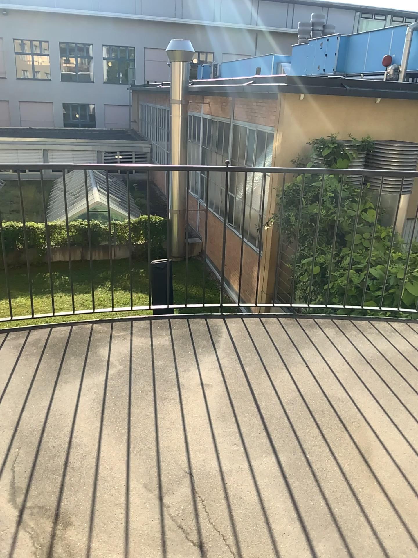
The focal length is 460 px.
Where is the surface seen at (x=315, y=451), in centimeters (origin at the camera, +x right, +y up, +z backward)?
(47, -77, -205)

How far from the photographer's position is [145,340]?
2912mm

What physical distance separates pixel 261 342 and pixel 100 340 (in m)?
1.01

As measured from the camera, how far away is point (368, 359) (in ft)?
9.07

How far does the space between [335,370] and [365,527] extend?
1.04 meters

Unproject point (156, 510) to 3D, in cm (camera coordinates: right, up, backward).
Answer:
(-20, -86, -172)

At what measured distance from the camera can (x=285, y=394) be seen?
2422mm

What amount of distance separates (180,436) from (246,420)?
329mm

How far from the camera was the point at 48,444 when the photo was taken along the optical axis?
2.01m

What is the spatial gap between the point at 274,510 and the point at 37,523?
2.82ft

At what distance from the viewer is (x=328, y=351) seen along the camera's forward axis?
2859 mm

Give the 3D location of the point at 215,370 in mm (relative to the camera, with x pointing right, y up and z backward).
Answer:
(32, -524, -2615)

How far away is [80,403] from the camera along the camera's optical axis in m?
2.27

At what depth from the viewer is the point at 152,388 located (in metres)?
2.43

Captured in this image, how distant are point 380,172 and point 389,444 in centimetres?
176

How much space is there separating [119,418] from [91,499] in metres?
0.46

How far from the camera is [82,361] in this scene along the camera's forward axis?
2.62 m

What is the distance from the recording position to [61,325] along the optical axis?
3021 mm
